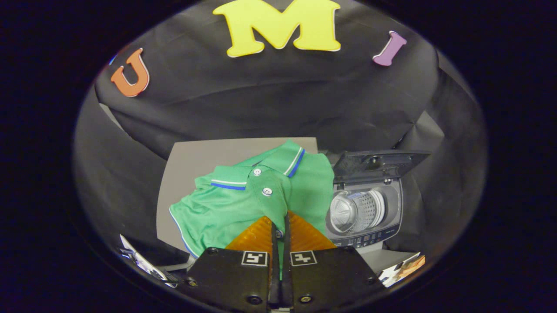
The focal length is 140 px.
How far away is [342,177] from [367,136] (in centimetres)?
69.0

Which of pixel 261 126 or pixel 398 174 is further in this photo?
pixel 261 126

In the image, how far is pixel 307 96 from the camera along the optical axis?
57.6 centimetres

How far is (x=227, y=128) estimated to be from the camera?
724mm

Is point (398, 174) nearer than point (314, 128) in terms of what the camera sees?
Yes

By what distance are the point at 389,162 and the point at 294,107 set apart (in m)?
0.508

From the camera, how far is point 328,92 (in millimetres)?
556

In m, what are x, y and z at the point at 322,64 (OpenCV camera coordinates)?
(0.149, -0.399, 0.387)

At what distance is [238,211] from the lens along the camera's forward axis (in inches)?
5.23

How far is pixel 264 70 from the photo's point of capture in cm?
40.7

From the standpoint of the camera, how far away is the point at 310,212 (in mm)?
129

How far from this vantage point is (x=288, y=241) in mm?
82

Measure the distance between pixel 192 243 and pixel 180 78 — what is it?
1.961ft

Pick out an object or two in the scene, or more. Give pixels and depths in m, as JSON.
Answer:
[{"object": "grey tabletop", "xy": [196, 154], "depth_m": 0.293}, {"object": "small top-loading washing machine", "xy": [365, 208], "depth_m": 0.519}, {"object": "green polo shirt", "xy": [244, 204], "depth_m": 0.136}]

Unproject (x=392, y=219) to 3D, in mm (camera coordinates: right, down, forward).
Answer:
(447, 287, 376)

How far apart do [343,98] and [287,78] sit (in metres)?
0.312

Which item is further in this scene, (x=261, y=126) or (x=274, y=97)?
(x=261, y=126)

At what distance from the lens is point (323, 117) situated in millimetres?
737
